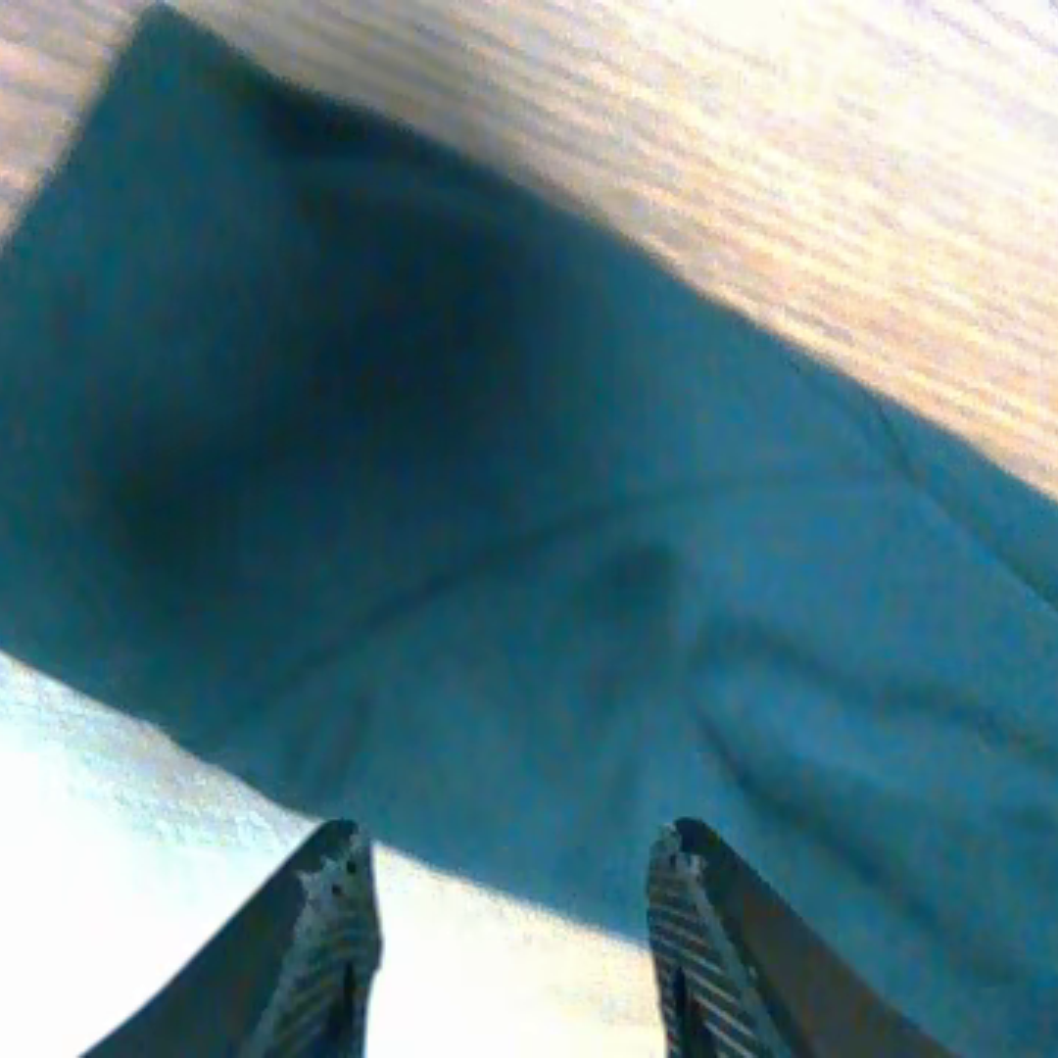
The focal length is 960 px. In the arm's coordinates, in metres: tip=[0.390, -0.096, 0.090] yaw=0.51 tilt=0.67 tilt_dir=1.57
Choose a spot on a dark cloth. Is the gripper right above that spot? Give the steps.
Dark cloth: pixel (348, 468)
Going straight down, the gripper lands at: (328, 754)
Error right in the image ~ 0.003 m
Error up in the image ~ 0.058 m
Image right, in the arm's axes = (cos(yaw), sin(yaw)) = (cos(0.51), sin(0.51)) = (0.873, 0.488)
Image up, in the arm's axes = (-sin(yaw), cos(yaw)) = (-0.488, 0.873)
Move = error right * image right + error up * image up = 0.003 * (0.873, 0.488) + 0.058 * (-0.488, 0.873) = (-0.026, 0.052) m
Goal = tip + move = (0.390, -0.096) + (-0.026, 0.052) = (0.364, -0.044) m
Length of the move = sqrt((-0.026)**2 + 0.052**2) = 0.058 m
Lined up (within 0.02 m)? 0.058 >= 0.02, so no
